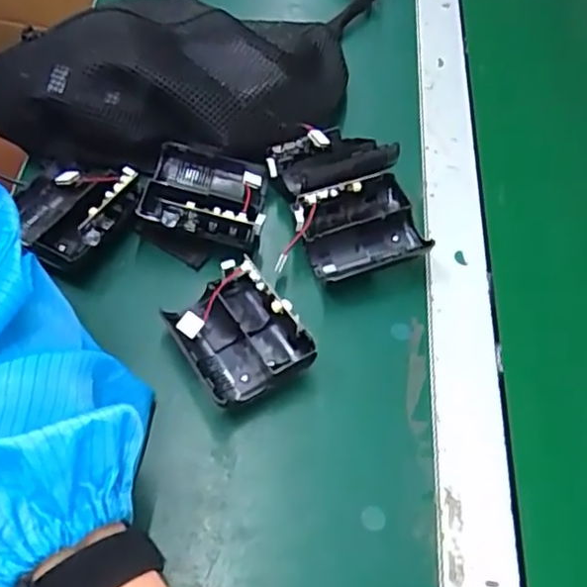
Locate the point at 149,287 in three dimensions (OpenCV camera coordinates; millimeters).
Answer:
(-95, -4, 437)

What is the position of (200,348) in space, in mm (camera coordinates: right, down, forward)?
(-57, 34, 407)

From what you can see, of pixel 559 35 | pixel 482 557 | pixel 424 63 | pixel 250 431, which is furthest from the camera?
pixel 559 35

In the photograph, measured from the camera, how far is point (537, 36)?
57.17 inches

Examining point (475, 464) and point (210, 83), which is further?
point (210, 83)

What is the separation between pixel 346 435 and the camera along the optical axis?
1.289 feet

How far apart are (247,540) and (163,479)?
0.190 feet

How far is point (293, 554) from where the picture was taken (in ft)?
1.16

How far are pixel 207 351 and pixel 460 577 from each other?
0.616ft

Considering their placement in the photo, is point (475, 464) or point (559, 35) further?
point (559, 35)

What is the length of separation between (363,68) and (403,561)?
44.6 cm

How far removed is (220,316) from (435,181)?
0.21 meters

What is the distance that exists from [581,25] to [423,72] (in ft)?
3.27

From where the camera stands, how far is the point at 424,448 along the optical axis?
0.39 m

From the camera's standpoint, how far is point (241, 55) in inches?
18.70

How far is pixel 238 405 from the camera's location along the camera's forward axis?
15.69 inches

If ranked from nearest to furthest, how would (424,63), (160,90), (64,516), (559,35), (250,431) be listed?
(64,516), (250,431), (160,90), (424,63), (559,35)

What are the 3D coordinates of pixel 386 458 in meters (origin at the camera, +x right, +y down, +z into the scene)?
(0.054, 0.095, 0.384)

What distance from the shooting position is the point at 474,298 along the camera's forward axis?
0.45 metres

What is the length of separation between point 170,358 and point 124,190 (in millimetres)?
116

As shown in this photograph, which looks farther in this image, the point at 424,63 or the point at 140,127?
the point at 424,63

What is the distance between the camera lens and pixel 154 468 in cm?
37.7

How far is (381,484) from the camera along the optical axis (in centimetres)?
37.5
